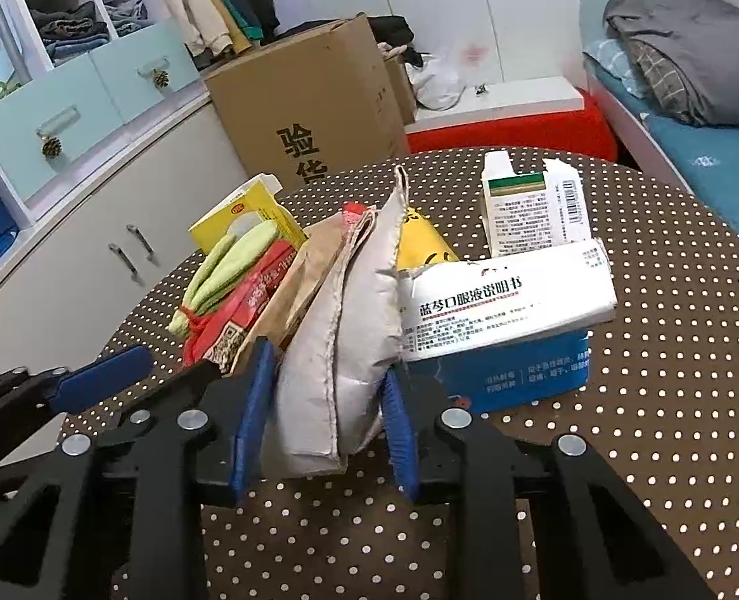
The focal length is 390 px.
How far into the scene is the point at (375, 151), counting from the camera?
Depth: 101.7 cm.
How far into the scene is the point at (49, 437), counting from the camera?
Depth: 55.1 cm.
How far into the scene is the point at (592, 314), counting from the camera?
Depth: 12.1 cm.
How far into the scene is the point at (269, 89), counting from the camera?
Depth: 91.5 cm.
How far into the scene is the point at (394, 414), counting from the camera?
Depth: 8.8 cm.
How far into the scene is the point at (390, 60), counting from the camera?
Depth: 115.4 cm.
